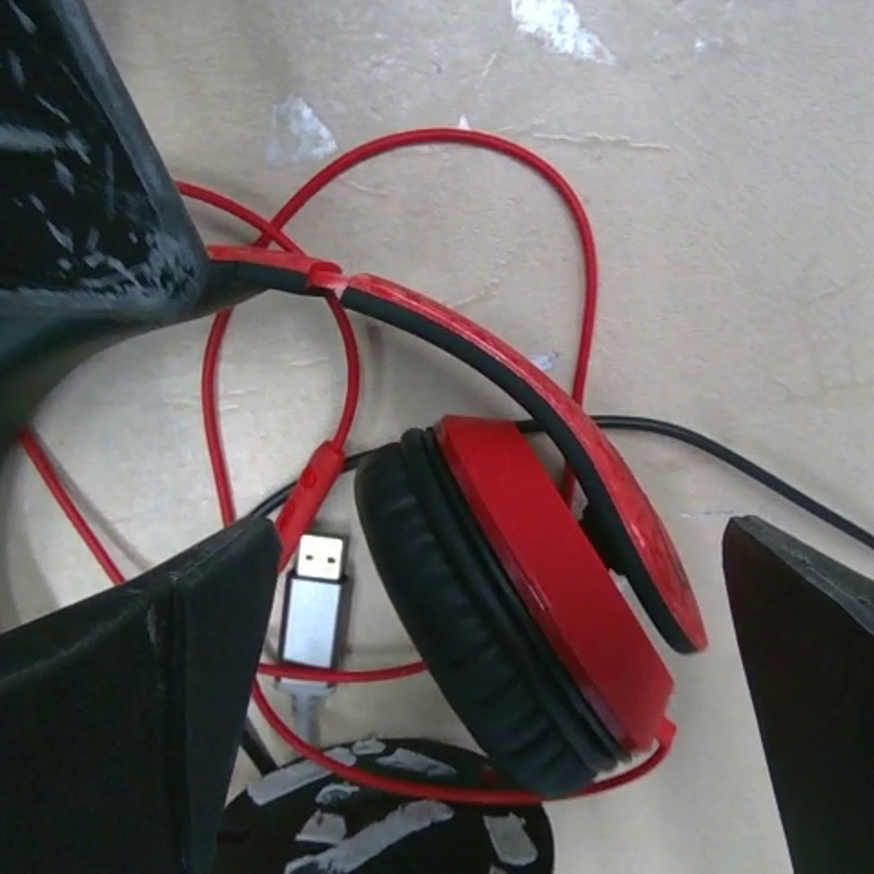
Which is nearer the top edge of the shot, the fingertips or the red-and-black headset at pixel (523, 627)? the fingertips
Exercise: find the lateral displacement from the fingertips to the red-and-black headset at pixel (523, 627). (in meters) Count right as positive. +0.004
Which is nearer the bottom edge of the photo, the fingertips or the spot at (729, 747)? the spot at (729, 747)
